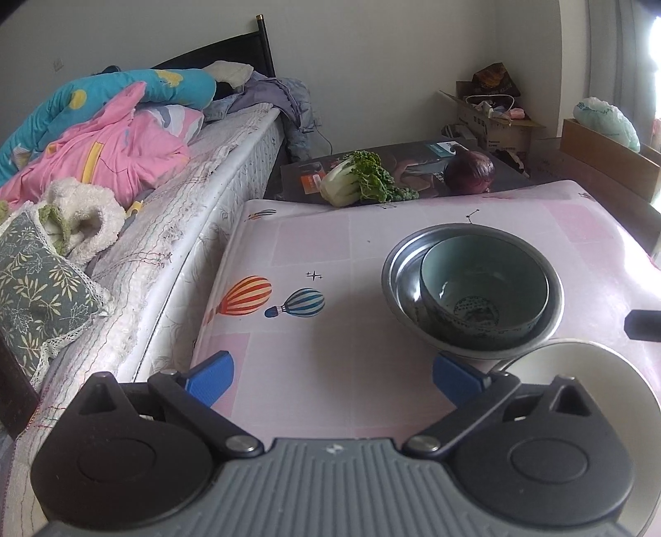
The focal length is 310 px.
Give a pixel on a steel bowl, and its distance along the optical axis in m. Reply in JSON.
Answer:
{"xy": [397, 273], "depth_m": 0.272}

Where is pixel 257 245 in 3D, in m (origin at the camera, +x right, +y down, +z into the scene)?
(-0.105, -0.051, 0.416)

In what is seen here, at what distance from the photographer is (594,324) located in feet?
0.763

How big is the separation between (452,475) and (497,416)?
0.031 meters

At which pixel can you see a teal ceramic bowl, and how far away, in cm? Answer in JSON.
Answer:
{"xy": [483, 298], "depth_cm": 27.6}

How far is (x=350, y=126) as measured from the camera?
5.302 feet

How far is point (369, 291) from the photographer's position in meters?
0.319

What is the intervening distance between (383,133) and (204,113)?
103.3cm

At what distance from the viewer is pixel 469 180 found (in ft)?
1.603

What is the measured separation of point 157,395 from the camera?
0.077 metres

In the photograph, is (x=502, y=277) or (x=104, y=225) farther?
(x=104, y=225)

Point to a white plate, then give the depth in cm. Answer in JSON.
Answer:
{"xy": [578, 368], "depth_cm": 18.2}

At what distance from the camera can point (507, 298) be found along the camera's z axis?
256 mm

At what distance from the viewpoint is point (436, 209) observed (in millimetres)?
408

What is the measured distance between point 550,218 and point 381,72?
58.46 inches

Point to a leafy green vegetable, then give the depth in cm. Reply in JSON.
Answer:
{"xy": [355, 182], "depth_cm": 51.0}

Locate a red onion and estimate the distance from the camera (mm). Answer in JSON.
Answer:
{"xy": [471, 172], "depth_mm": 481}

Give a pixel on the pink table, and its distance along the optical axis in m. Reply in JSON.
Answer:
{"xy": [331, 331], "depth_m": 0.290}

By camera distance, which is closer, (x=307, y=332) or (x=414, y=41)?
(x=307, y=332)

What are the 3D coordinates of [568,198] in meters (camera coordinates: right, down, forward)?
(0.403, -0.143, 0.400)

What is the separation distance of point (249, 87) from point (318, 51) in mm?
467

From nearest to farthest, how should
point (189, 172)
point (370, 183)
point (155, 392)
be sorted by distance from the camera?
1. point (155, 392)
2. point (370, 183)
3. point (189, 172)

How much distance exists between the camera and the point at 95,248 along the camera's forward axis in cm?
35.7
